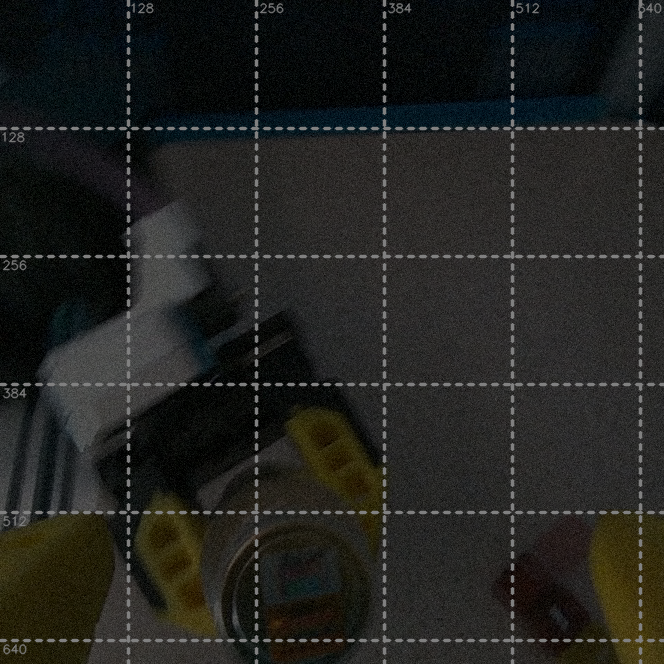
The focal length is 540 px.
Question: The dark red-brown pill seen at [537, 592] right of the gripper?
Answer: yep

